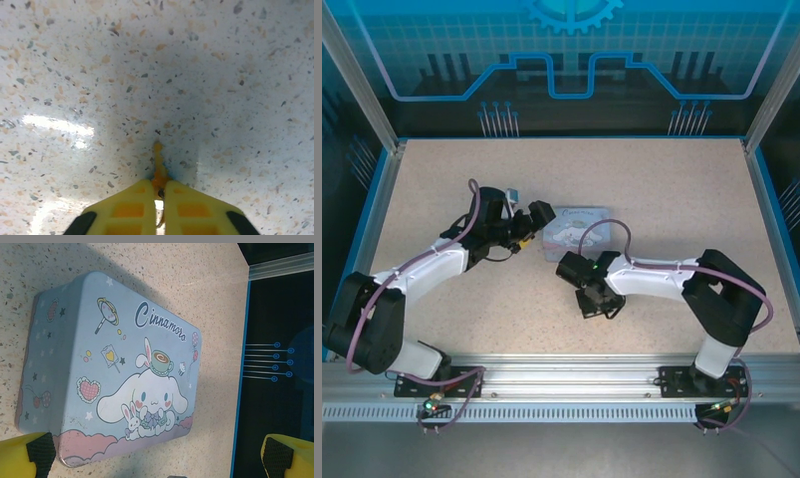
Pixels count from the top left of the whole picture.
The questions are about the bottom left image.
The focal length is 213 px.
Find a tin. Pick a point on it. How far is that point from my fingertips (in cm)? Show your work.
Where the fingertips would meet: pixel (156, 443), depth ≈ 9.3 cm
Tin: pixel (110, 361), depth ≈ 15.1 cm
Ahead = object depth - fingertip depth = 15.1 - 9.3 = 5.8 cm
Right of the fingertips ≈ -3.2 cm
Down from the fingertips ≈ -3.8 cm
Straight-line distance = √(ahead² + right² + down²) = √(5.8² + (-3.2)² + (-3.8)²) = 7.6 cm
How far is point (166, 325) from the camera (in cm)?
20.3
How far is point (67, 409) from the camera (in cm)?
12.7
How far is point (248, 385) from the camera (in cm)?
72.0
